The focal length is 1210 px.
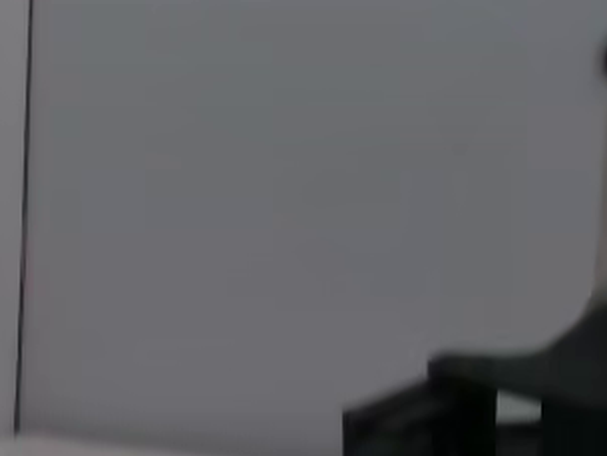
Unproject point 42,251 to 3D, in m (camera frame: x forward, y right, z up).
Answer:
(0.850, -0.183, -0.017)

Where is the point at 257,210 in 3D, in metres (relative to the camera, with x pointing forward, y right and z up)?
(0.821, -0.031, 0.012)

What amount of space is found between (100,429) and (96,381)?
3.5cm

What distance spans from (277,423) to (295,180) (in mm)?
170

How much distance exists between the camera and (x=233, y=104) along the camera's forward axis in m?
0.81

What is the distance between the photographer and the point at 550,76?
2.549ft

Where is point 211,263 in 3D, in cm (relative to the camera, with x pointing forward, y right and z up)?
(83.3, -6.3, -2.5)

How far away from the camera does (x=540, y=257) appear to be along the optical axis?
2.621 ft

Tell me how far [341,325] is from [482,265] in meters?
0.10

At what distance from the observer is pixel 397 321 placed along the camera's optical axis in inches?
32.31

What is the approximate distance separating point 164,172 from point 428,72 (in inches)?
7.57

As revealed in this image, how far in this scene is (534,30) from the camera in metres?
0.77

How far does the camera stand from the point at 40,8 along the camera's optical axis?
0.82 meters

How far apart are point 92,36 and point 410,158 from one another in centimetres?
23.2

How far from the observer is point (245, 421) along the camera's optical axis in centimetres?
85.1

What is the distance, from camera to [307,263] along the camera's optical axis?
32.39 inches

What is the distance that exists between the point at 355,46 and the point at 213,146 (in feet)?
0.39

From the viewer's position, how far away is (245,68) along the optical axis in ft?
2.64
